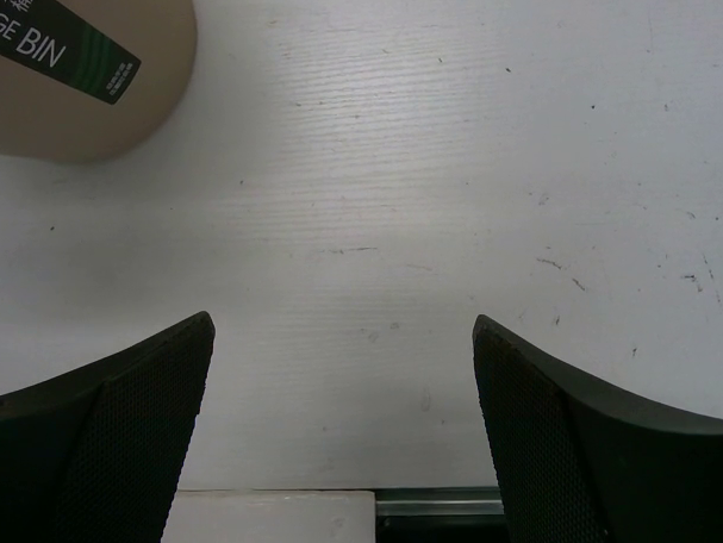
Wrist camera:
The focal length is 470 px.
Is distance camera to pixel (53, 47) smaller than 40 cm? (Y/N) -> Y
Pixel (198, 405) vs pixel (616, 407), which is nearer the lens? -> pixel (616, 407)
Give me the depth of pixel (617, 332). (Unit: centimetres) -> 28.7 cm
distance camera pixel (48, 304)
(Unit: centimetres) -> 30.6 cm
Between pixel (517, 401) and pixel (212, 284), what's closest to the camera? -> pixel (517, 401)
